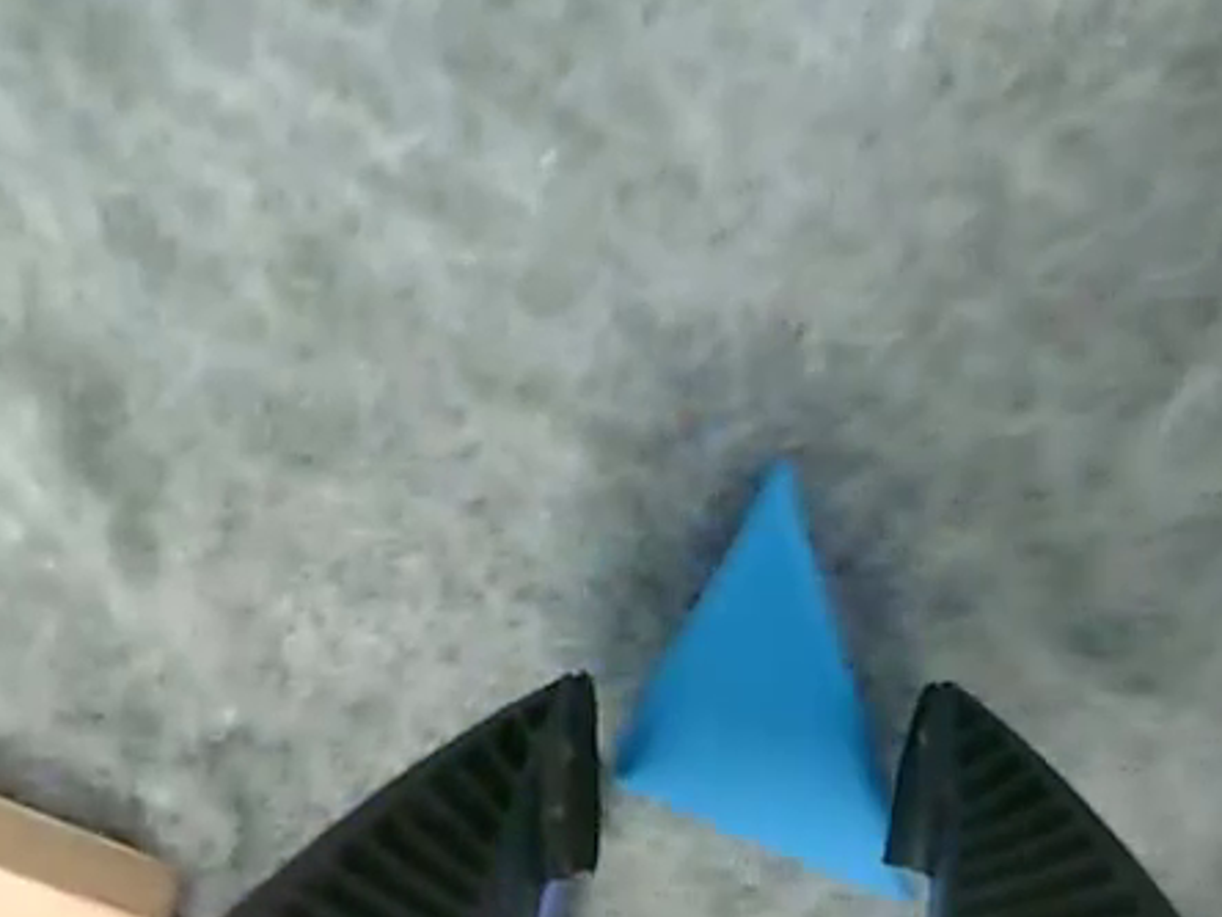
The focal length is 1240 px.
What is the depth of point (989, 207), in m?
0.11
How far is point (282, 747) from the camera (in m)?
0.13
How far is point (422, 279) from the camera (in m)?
0.11
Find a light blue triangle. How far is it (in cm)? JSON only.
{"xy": [755, 678], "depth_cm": 11.8}
